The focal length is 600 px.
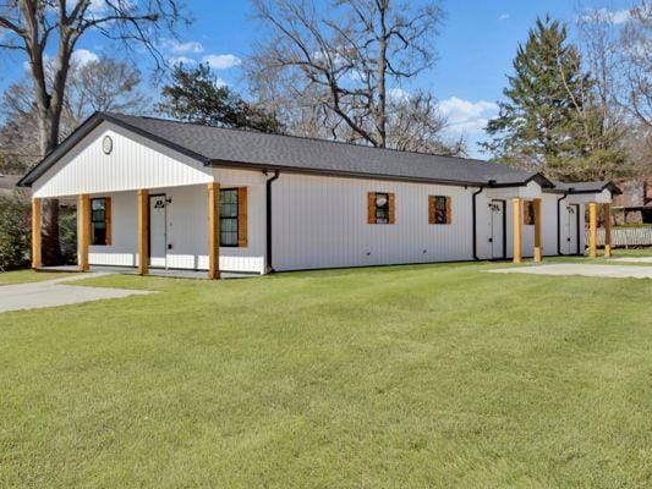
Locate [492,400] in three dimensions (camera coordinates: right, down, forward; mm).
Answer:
(1129, 1059, 4079)

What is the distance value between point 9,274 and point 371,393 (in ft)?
47.6

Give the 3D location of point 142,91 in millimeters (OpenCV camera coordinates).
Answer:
(-10347, -8657, 33865)

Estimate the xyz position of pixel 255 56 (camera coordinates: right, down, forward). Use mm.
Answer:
(-3676, -9729, 31121)

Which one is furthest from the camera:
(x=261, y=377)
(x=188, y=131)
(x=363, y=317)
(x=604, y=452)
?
(x=188, y=131)

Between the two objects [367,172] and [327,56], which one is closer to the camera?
[367,172]

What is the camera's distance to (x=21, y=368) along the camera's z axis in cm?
502

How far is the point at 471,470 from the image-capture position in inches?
120

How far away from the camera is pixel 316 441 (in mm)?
3426

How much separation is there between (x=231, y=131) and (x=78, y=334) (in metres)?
10.6

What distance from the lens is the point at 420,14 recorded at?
30958 mm

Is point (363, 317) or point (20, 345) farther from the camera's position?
point (363, 317)

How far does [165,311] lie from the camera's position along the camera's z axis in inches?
315

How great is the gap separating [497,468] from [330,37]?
3036 centimetres

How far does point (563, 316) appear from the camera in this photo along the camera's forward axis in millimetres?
6913

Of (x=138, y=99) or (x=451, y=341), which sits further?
(x=138, y=99)

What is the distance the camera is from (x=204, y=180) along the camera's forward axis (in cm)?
1222

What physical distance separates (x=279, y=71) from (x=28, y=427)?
1161 inches

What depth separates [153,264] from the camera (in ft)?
52.3

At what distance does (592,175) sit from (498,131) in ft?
28.8

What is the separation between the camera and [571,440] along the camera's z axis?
11.1ft

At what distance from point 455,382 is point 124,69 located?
33185 mm

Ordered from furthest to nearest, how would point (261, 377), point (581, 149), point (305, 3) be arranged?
1. point (581, 149)
2. point (305, 3)
3. point (261, 377)
